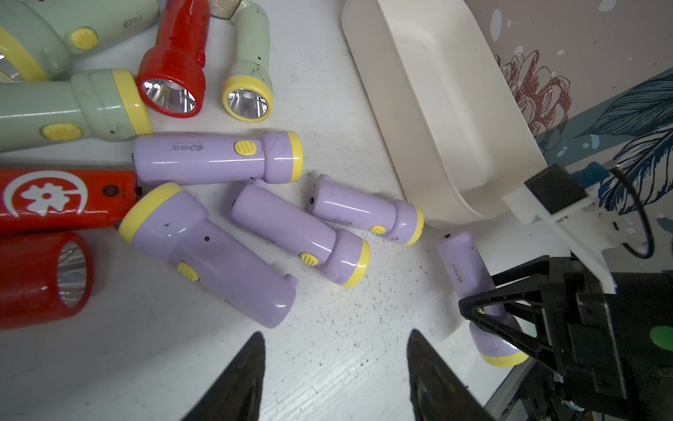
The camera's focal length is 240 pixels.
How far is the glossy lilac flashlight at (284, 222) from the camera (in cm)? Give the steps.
Real span ≈ 11.9 cm
Edges: (238, 195), (365, 271)
Span in the image = sqrt((365 - 238)^2 + (271 - 195)^2) = 148 px
Distance from the camera = focal length * real span / span in the image = 240 * 11.9 / 148 = 19.3 cm
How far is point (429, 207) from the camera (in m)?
0.280
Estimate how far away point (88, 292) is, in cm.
14.9
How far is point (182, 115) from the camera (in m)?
0.207
